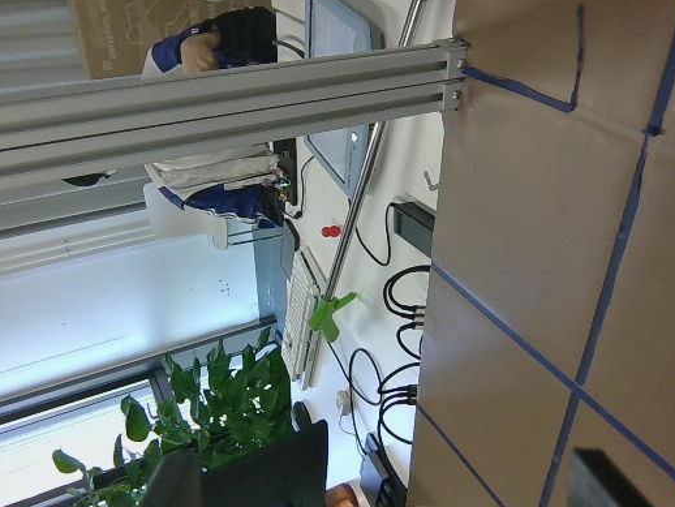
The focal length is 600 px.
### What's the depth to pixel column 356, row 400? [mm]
1283 mm.

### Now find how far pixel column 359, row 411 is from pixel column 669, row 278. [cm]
92.1 cm.

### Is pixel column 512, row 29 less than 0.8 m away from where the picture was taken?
Yes.

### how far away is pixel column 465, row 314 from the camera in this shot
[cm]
70.2 cm.

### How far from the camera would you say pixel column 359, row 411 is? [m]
1.287 m.

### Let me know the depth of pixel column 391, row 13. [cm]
80.9 cm.

